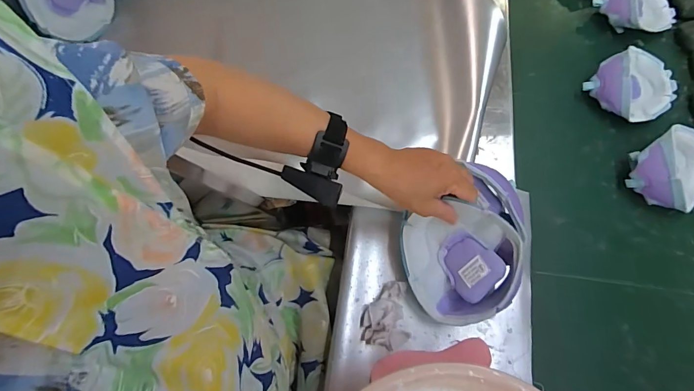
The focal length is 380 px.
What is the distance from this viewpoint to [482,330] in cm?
48.1

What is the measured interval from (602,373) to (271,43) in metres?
0.770

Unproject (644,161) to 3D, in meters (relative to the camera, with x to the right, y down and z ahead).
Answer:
(0.444, -0.051, 0.534)

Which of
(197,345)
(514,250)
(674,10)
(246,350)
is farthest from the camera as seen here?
(674,10)

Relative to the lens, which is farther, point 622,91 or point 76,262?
point 622,91

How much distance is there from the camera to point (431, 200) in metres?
0.423

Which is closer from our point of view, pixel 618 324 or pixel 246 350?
pixel 246 350

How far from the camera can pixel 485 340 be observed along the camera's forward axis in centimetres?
47.6

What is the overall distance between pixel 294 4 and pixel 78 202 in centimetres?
68.1

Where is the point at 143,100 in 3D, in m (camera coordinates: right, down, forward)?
(-0.133, -0.063, 0.254)

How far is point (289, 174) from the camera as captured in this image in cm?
42.8

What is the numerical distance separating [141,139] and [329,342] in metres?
0.350

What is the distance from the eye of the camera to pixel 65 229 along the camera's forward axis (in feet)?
0.566

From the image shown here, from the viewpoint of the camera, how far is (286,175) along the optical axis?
1.410 feet

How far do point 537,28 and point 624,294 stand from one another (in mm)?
511

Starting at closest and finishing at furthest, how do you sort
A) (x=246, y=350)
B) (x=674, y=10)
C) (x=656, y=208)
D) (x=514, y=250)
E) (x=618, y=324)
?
(x=246, y=350)
(x=514, y=250)
(x=618, y=324)
(x=656, y=208)
(x=674, y=10)

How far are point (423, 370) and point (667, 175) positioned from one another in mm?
460

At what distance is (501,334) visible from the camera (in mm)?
480

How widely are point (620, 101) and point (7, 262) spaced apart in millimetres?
751

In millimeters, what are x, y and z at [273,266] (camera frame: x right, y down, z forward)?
(-99, 95, 517)

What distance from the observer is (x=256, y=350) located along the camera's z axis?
32.4 cm

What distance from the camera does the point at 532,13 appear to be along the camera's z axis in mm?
740
